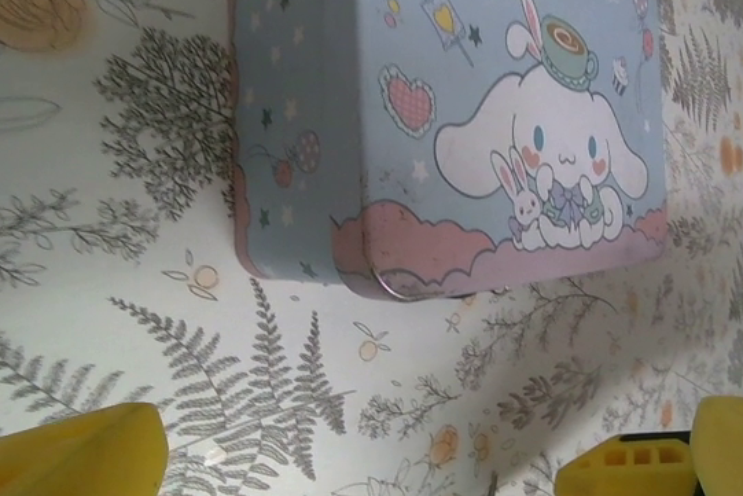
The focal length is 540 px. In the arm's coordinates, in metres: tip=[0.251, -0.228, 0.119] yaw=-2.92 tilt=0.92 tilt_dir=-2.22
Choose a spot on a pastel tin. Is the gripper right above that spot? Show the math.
Pastel tin: at (449, 83)
Spot straight below the gripper: (193, 359)
Gap right in the image ≈ 0.037 m
Gap up in the image ≈ 0.078 m
Image right, in the arm's axes = (cos(yaw), sin(yaw)) = (cos(-2.92), sin(-2.92)) = (-0.976, -0.220)
Image up, in the arm's axes = (-sin(yaw), cos(yaw)) = (0.220, -0.976)
Move = gap right · image right + gap up · image up = 0.037 · (-0.976, -0.220) + 0.078 · (0.220, -0.976) = (-0.019, -0.084) m
Goal = tip + move = (0.251, -0.228) + (-0.019, -0.084) = (0.232, -0.312) m
Length of the move = √((-0.019)² + (-0.084)²) = 0.086 m
Lined up (within 0.02 m)? 0.086 ≥ 0.02, so no
